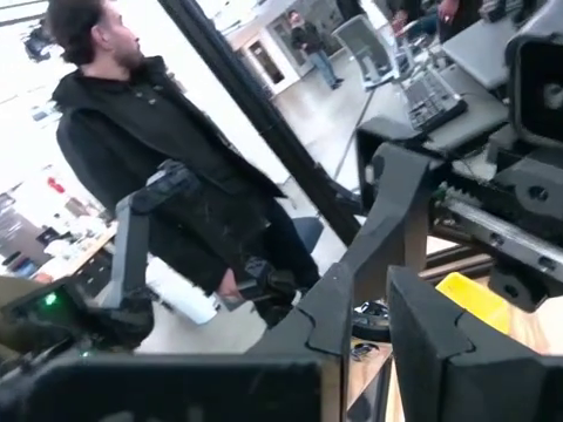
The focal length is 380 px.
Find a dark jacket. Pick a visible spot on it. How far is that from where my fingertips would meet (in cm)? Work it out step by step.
Where the fingertips would meet: pixel (370, 277), depth ≈ 10.9 cm
Dark jacket: pixel (305, 34), depth ≈ 476.7 cm
Forward = object depth - fingertip depth = 476.7 - 10.9 = 465.8 cm
Right of the fingertips ≈ -36.6 cm
Down from the fingertips ≈ -226.9 cm
Total distance = sqrt(forward^2 + right^2 + down^2) = sqrt(465.8^2 + (-36.6)^2 + (-226.9)^2) = 519.4 cm
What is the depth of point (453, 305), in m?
0.077
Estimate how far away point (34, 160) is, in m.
2.982
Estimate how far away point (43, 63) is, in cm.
314.9
